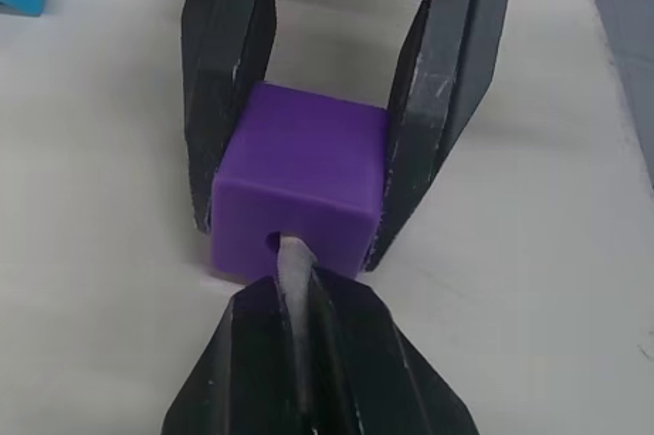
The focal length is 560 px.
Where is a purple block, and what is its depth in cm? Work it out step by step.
Pixel: (301, 180)
Edge pixels: (216, 173), (381, 209)
Apparent size = √((381 − 216)² + (209 − 173)²) = 169 px
Real size ≈ 2.9 cm
Depth = focal length × real size / apparent size = 560 × 2.9 / 169 = 9.6 cm
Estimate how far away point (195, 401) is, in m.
0.069
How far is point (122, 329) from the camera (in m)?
0.109
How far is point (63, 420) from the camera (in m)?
0.098
